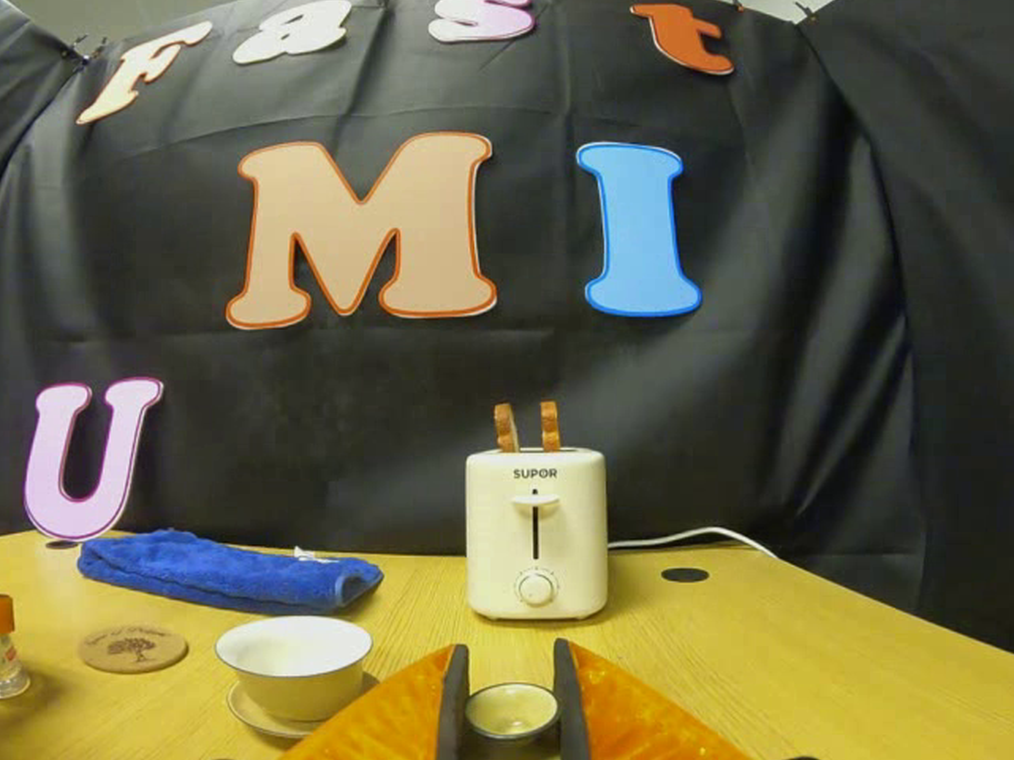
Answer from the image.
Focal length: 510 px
The true width of the white toaster near (533, 486) is one hundred twenty-two millimetres.
For the teacup near (295, 657) versus the white toaster near (533, 486), the deeper object is the white toaster.
Depth comparison of the blue towel near (160, 562) and the coaster near (125, 649): the farther is the blue towel.
